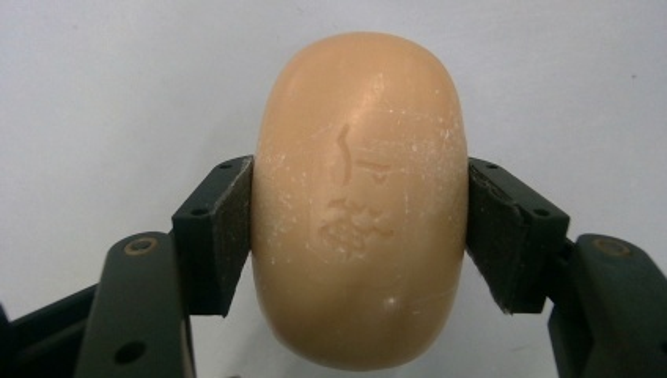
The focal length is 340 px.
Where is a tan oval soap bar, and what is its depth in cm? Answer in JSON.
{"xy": [359, 178], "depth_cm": 7.9}
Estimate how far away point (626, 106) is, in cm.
13.9
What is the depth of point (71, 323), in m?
0.07
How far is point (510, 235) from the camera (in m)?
0.08
